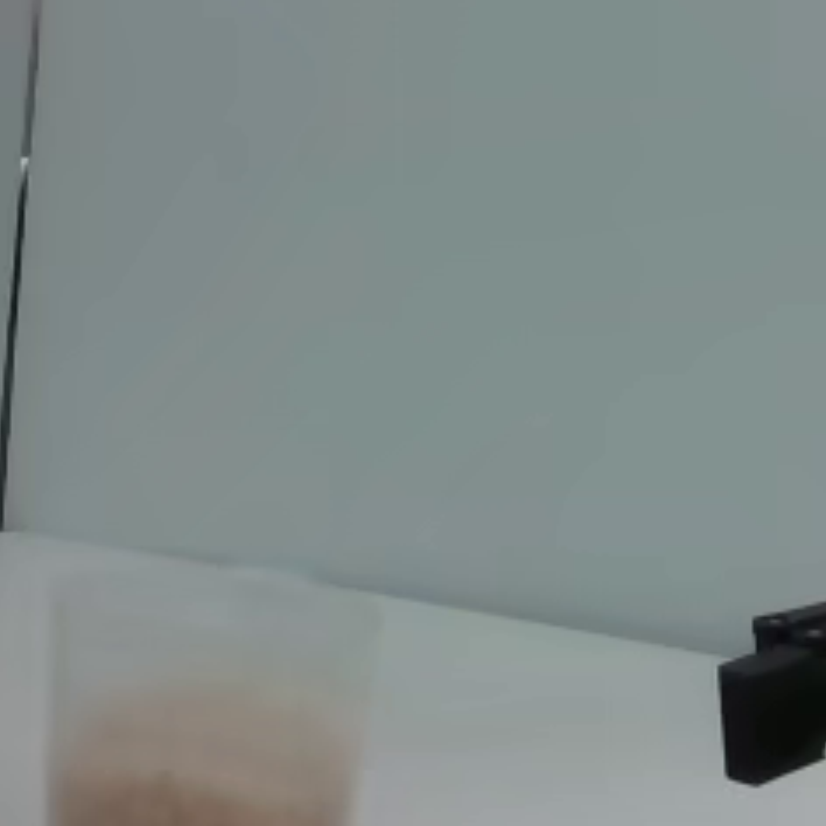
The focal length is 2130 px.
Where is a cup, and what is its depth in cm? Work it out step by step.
Location: (208, 694)
Opposite edges: (50, 767), (353, 804)
Size in pixels = sqrt((353 - 50)^2 + (804 - 767)^2) = 305 px
True size: about 6.2 cm
Distance = focal length * true size / size in pixels = 2130 * 6.2 / 305 = 43.3 cm
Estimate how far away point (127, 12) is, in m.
0.875
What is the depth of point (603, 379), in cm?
80.2
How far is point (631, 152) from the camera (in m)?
0.796
